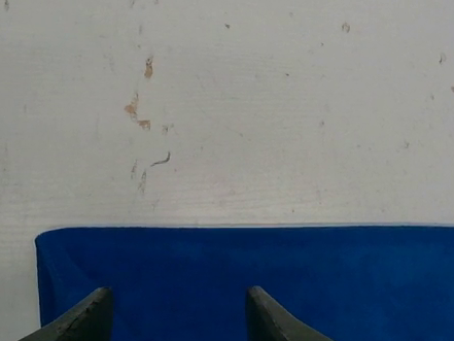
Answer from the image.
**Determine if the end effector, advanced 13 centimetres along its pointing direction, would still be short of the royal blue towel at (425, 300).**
no

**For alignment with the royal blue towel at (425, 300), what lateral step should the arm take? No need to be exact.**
I'd say 18 centimetres to the right.

